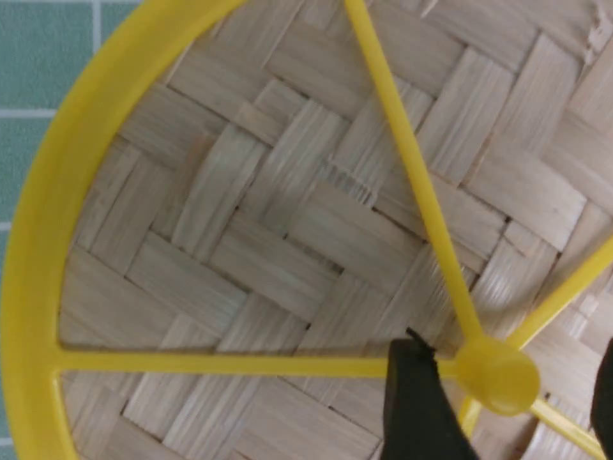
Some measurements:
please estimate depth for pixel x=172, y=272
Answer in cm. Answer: 13.8 centimeters.
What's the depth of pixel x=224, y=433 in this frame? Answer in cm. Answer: 13.9 centimeters.
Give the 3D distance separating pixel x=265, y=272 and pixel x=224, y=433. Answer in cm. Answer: 4.0 centimeters.
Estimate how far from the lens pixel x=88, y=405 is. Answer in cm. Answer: 14.0 centimeters.
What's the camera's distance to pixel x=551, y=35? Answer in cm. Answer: 14.3 centimeters.
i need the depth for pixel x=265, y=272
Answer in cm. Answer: 13.8 centimeters.
